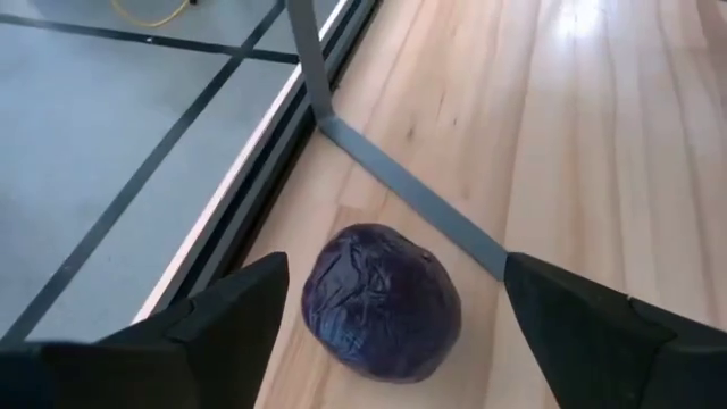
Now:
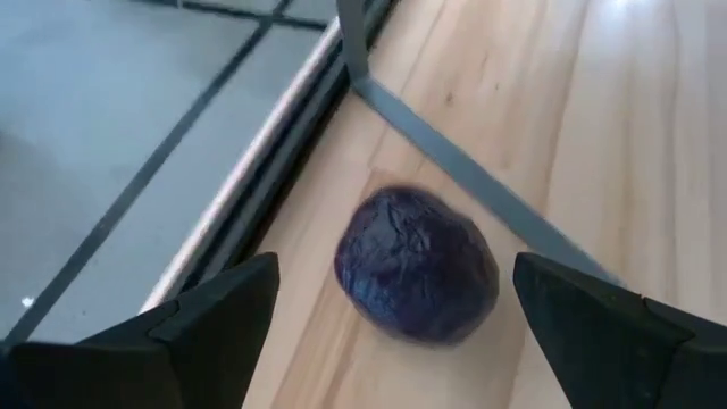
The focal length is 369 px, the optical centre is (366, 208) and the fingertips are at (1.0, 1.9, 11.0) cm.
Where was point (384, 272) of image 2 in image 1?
[348, 313]
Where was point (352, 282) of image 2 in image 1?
[319, 324]
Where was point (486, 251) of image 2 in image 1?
[447, 284]
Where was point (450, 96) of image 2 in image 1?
[411, 132]
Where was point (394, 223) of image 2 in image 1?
[356, 263]
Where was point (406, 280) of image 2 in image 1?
[369, 319]
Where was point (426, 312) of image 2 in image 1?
[390, 350]
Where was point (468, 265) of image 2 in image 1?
[428, 300]
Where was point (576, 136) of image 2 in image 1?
[529, 166]
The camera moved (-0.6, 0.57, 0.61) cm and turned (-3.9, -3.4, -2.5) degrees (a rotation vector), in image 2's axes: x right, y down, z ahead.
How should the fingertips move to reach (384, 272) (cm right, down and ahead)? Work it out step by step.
Same point in image 1: (348, 313)
Lens distortion: small
Corrected for the turn = (348, 313) rotated by (3.9, 3.4, 2.5) degrees = (366, 286)
Shift in x = 366 - 384 = -18 px
Pixels from centre = 366 - 366 = 0 px
Depth = (focal length * move right - pixels from centre * move ahead) / shift = (369 * (-0.6) - 0 * 0.61) / (-18) = (-221.4 - 0) / (-18) = -221.4 / (-18) = 12.3 cm
Right of the camera = (x - centre x) * depth / focal length = (384 - 366) * 12.3 / 369 = 0.6 cm
Down from the camera = (y - centre y) * depth / focal length = (272 - 208) * 12.3 / 369 = 2.1 cm
From the fingertips = (right, down, depth) - fingertips = (0.6, 2.1, 12.3) - (1.0, 1.9, 11.0) = (-0.4, 0.2, 1.3) cm
Between the fingers? maybe
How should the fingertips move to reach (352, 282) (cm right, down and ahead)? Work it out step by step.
Same point in image 1: (319, 324)
Lens distortion: small
Corrected for the turn = (319, 324) rotated by (3.9, 3.4, 2.5) degrees = (337, 295)
Shift in x = 337 - 352 = -15 px
Pixels from centre = 337 - 366 = -29 px
Depth = (focal length * move right - pixels from centre * move ahead) / shift = (369 * (-0.6) - (-29) * 0.61) / (-15) = (-221.4 - (-17.69)) / (-15) = -203.71 / (-15) = 13.6 cm
Right of the camera = (x - centre x) * depth / focal length = (352 - 366) * 13.6 / 369 = -0.5 cm
Down from the camera = (y - centre y) * depth / focal length = (282 - 208) * 13.6 / 369 = 2.7 cm
From the fingertips = (right, down, depth) - fingertips = (-0.5, 2.7, 13.6) - (1.0, 1.9, 11.0) = (-1.5, 0.8, 2.6) cm
Between the fingers? no
